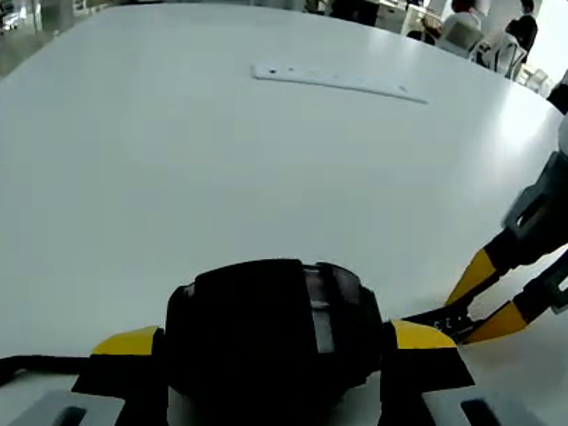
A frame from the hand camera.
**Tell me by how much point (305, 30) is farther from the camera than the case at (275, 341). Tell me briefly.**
Estimated 54.1 cm.

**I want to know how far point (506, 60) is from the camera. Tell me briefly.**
Roughly 254.3 cm.

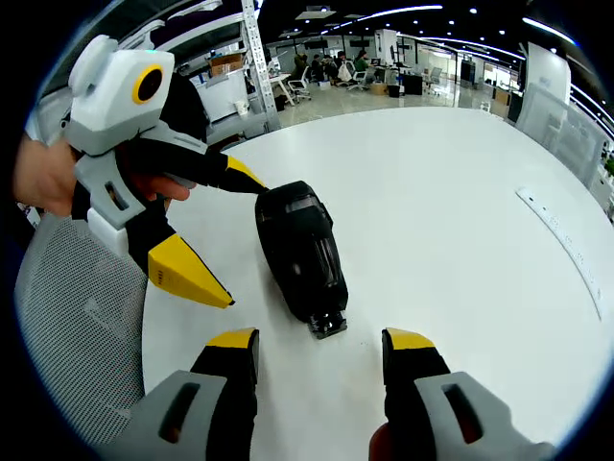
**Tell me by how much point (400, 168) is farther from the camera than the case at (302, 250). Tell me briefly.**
Estimated 15.8 cm.

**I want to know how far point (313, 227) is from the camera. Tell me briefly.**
Roughly 12.0 cm.

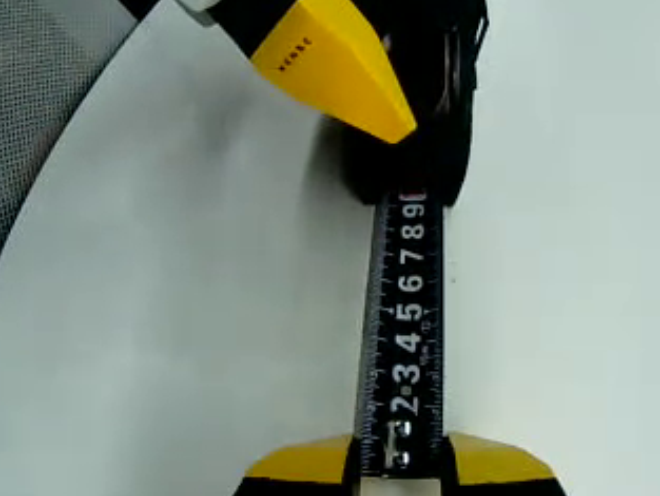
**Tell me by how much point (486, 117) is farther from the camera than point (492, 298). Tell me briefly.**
Estimated 4.2 cm.

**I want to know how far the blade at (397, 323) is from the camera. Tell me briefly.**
Roughly 13.2 cm.

